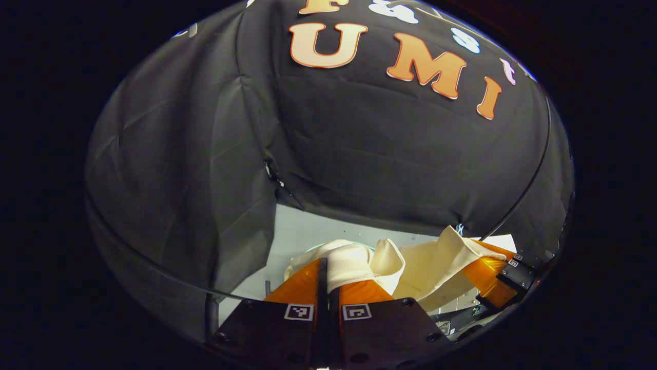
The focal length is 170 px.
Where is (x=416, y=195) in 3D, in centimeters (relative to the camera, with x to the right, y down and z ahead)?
(54.4, 5.0, 91.5)

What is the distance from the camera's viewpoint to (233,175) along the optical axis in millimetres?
713

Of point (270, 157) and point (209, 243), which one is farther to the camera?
point (270, 157)

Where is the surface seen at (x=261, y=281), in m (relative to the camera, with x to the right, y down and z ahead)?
(-0.379, 0.595, 0.720)

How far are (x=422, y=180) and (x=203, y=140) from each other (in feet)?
3.669

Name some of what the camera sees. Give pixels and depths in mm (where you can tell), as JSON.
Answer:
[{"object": "black booth wall", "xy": [359, 154], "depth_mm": 801}, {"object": "cream shirt", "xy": [410, 269]}]

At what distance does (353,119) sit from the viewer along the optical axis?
0.675 meters

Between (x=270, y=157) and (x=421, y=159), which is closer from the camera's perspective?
(x=421, y=159)

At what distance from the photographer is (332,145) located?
2.595 feet

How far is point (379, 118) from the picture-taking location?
65.0 cm

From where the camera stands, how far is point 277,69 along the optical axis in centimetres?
53.5

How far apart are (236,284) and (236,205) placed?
52.6cm

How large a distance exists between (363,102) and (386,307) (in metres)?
0.743

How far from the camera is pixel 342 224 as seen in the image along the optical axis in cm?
112.9

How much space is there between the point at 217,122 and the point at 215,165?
0.732 feet

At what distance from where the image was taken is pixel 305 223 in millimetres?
1082

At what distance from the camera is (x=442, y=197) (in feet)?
2.880

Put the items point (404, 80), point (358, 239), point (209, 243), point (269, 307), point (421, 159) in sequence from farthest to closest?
point (358, 239) → point (421, 159) → point (209, 243) → point (404, 80) → point (269, 307)
